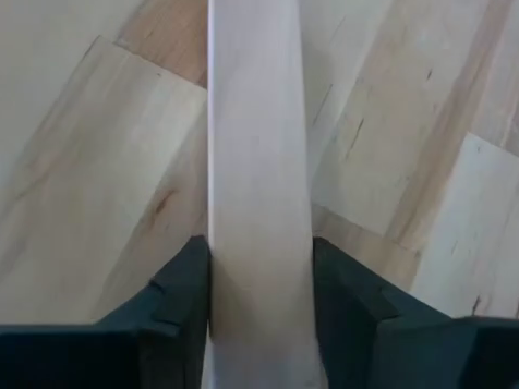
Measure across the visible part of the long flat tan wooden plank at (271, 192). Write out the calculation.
True span ≈ 2.7 cm
Edge pixels: (208, 195), (307, 191)
Span in pixels = sqrt((307 - 208)^2 + (195 - 191)^2) = 99 px
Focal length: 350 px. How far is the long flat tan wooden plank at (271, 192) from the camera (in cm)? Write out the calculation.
Distance from the camera = focal length * true span / span in pixels = 350 * 2.7 / 99 = 9.5 cm
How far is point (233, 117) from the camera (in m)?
0.10
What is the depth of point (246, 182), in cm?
9.5
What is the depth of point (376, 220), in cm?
11.1
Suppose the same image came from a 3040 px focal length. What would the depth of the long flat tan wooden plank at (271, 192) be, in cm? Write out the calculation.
Distance from the camera = focal length * true span / span in pixels = 3040 * 2.7 / 99 = 82.9 cm
